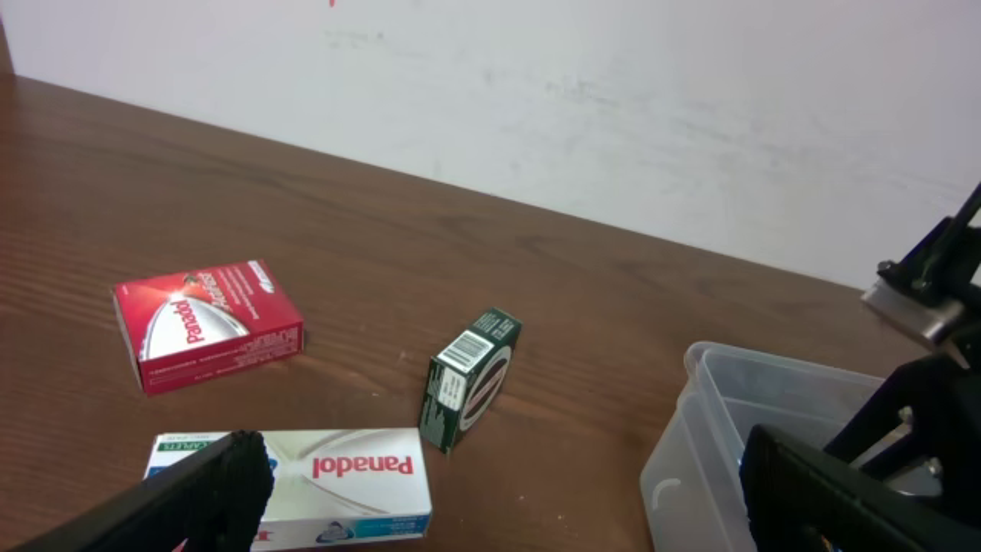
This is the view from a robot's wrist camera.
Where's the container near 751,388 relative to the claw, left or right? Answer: Right
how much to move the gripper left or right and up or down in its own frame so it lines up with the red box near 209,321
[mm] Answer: Left: 166 millimetres / down: 78 millimetres
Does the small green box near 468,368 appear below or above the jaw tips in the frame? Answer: Above
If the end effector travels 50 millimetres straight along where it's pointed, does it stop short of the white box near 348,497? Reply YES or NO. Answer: YES
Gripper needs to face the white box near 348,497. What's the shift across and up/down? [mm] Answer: Left: 65 millimetres / down: 116 millimetres
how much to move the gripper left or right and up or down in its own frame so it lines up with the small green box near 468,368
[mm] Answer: Left: 13 millimetres / down: 85 millimetres
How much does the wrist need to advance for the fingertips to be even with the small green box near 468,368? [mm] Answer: 141 millimetres
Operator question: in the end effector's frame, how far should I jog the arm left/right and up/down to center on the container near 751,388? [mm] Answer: Right: 138 millimetres / down: 98 millimetres
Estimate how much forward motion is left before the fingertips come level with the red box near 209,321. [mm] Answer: 177 millimetres
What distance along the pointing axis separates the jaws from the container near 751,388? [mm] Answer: 142 millimetres
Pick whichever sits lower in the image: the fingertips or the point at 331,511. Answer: The point at 331,511
